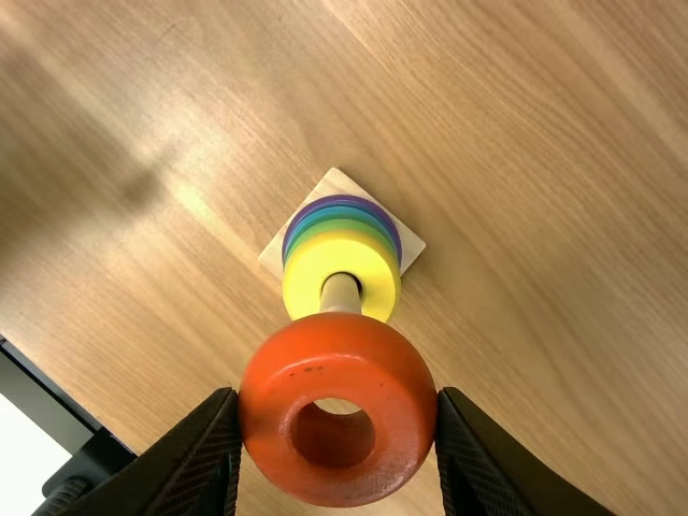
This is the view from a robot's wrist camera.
### I need to know which of the spot at pixel (x=206, y=381) and the peg located at (x=341, y=296) is farther from the camera. Answer in a sentence.
Of the spot at pixel (x=206, y=381) and the peg located at (x=341, y=296), the camera is farther from the spot at pixel (x=206, y=381).

### From where this photo was taken, how far away is the spot at pixel (x=238, y=289)? Answer in a sentence.
The distance between the lens and the spot at pixel (x=238, y=289) is 12.2 inches.

### Is the spot at pixel (x=526, y=457) more remote from the camera than the spot at pixel (x=160, y=256)? Yes or no?
No

